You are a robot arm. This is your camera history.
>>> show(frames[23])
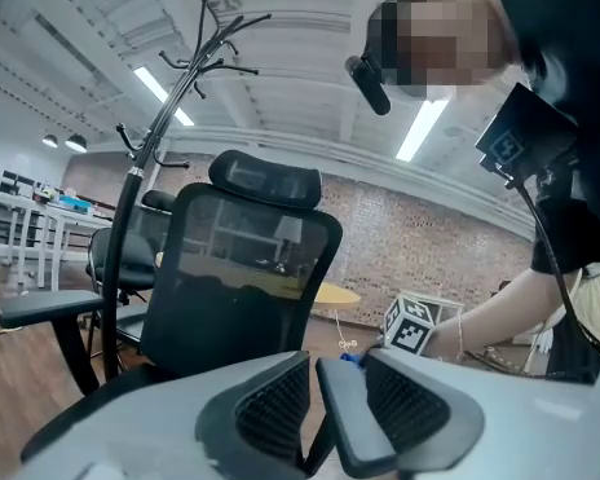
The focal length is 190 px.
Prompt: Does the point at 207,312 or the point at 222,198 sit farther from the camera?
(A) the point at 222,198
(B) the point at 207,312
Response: (A) the point at 222,198

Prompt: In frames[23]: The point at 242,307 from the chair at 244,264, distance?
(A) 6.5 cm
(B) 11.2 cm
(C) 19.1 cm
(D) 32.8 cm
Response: (B) 11.2 cm

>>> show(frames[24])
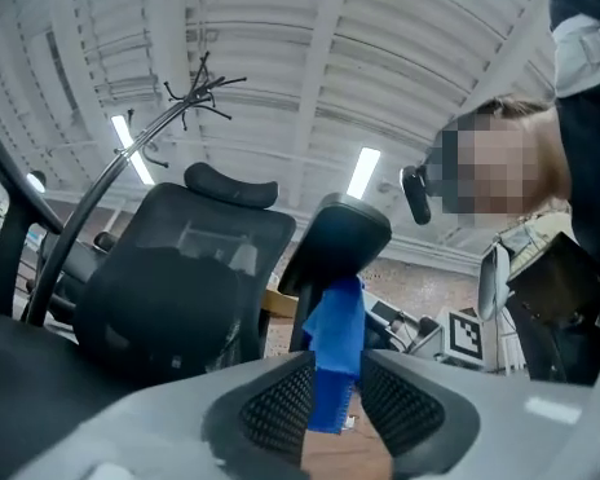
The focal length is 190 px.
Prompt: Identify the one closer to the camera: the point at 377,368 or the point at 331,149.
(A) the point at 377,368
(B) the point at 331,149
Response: (A) the point at 377,368

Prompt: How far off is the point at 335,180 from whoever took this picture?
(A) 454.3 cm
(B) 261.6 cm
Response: (B) 261.6 cm

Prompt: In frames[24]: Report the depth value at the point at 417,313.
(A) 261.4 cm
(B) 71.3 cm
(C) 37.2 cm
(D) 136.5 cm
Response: (A) 261.4 cm

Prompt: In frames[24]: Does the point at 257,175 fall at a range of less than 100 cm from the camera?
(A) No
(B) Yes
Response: (A) No

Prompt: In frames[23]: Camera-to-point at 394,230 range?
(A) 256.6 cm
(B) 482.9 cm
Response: (A) 256.6 cm

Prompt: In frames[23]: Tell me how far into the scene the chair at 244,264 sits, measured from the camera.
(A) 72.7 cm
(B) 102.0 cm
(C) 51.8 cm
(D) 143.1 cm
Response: (C) 51.8 cm

